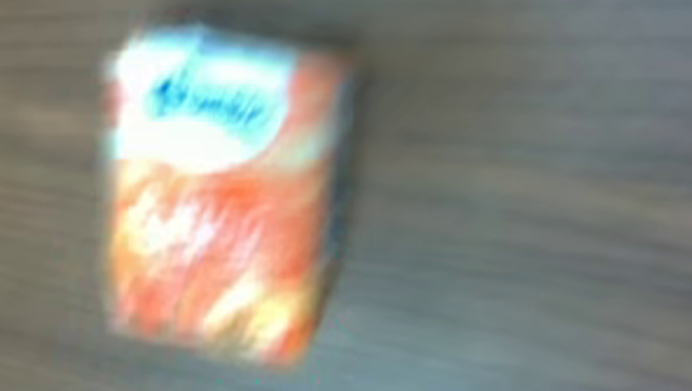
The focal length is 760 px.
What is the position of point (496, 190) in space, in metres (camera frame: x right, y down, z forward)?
(0.034, -0.001, 0.189)

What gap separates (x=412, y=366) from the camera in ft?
0.679

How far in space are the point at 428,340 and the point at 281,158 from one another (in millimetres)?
70

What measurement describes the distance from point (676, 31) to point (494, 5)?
3.7 centimetres

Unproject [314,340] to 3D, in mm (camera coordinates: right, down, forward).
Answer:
(-9, 39, 209)

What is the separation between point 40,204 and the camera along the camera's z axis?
20.8cm

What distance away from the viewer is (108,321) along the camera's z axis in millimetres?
217

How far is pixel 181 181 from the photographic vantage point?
168 millimetres

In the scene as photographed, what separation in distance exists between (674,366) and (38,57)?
0.580 feet

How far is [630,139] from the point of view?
182 millimetres

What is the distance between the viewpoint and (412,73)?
0.183 metres

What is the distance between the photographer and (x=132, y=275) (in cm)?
17.7

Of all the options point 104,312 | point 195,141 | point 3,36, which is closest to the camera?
point 195,141

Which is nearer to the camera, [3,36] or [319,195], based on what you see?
[319,195]

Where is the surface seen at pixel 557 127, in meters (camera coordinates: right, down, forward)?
(0.046, -0.015, 0.183)

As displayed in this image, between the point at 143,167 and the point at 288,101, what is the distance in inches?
1.45

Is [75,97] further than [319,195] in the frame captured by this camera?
Yes

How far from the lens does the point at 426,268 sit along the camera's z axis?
198 mm

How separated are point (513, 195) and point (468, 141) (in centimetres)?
1.7

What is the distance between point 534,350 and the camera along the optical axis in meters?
0.201

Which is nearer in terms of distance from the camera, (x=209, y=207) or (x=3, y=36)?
(x=209, y=207)

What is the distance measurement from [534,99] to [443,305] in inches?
2.19

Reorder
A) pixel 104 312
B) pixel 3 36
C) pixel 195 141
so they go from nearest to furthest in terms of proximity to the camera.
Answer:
pixel 195 141, pixel 3 36, pixel 104 312
